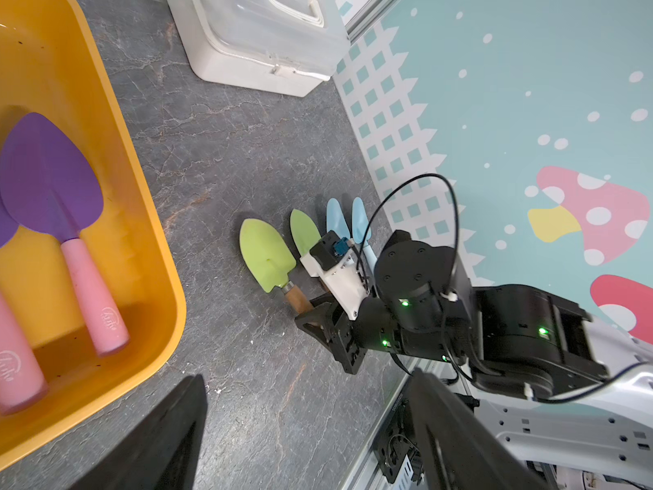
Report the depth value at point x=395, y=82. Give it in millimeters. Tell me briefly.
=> Point x=395, y=82 appears at a camera distance of 686 millimeters.
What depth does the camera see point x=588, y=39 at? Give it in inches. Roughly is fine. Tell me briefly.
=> In camera coordinates, point x=588, y=39 has a depth of 19 inches.
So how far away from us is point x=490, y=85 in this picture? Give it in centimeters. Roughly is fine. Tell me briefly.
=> Seen from the camera, point x=490, y=85 lies at a depth of 59 centimeters.
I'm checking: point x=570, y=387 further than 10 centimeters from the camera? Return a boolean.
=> true
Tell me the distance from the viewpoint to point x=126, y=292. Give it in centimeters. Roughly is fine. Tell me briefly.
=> Point x=126, y=292 is at a depth of 26 centimeters.
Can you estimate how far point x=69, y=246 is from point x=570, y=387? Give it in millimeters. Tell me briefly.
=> Point x=570, y=387 and point x=69, y=246 are 430 millimeters apart.
